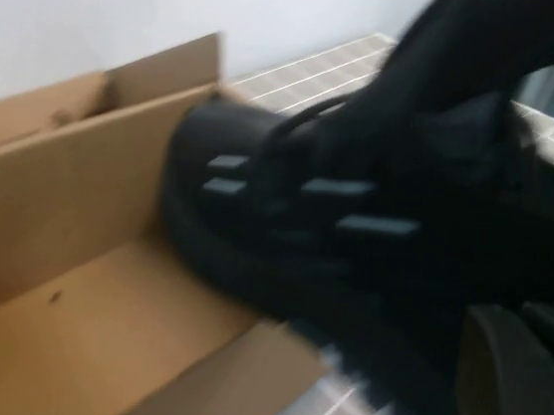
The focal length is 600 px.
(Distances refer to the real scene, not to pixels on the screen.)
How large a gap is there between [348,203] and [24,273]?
0.324m

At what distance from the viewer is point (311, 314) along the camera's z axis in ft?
0.774

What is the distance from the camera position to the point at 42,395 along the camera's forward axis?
0.402 metres

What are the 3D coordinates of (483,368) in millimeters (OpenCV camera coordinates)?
(30, 23, 86)

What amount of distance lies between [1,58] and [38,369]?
0.304 meters

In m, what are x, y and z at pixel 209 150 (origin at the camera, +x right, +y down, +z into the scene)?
(-0.031, -0.026, 0.276)

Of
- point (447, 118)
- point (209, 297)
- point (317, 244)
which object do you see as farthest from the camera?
point (209, 297)

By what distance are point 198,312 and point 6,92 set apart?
0.297m

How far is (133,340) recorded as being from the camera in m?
0.441

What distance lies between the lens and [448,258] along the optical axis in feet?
0.664

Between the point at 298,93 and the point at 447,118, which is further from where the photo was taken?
the point at 298,93

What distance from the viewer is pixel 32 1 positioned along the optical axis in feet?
1.836

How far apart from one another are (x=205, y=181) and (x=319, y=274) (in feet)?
0.237

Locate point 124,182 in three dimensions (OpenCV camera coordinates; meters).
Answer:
(-0.120, -0.019, 0.476)

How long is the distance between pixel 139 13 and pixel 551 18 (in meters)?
0.536

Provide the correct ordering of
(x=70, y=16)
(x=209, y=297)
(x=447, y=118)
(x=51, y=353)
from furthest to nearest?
(x=70, y=16)
(x=209, y=297)
(x=51, y=353)
(x=447, y=118)

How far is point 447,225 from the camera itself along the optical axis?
0.660ft

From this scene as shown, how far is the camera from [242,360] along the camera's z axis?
32.0 cm

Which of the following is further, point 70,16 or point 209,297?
point 70,16

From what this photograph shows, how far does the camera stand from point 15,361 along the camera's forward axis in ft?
1.380

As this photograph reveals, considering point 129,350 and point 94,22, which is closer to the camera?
point 129,350

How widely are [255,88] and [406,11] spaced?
0.338 metres

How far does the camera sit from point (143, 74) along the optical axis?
1.962ft
